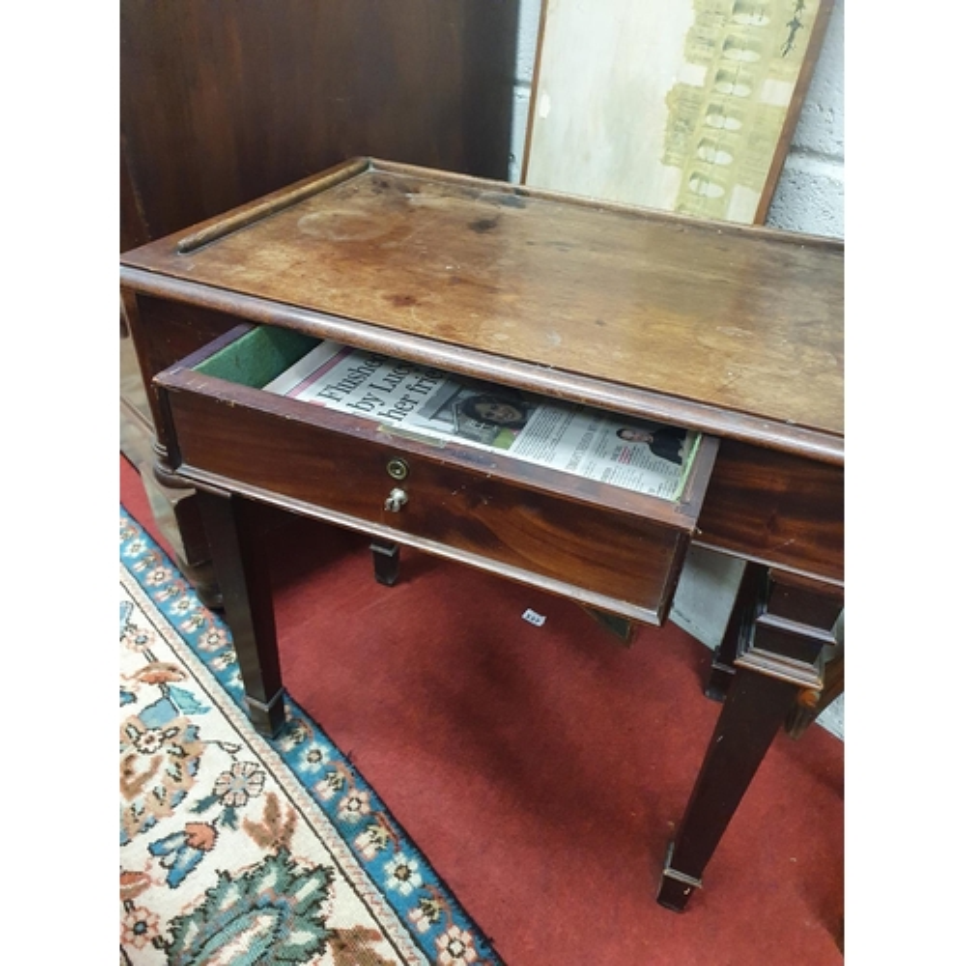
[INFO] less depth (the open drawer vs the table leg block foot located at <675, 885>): The open drawer.
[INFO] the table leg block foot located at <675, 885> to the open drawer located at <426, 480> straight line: 64cm.
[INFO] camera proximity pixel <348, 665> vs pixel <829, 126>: Pixel <829, 126>.
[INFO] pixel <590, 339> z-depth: 102cm.
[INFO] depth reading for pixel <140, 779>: 141cm.
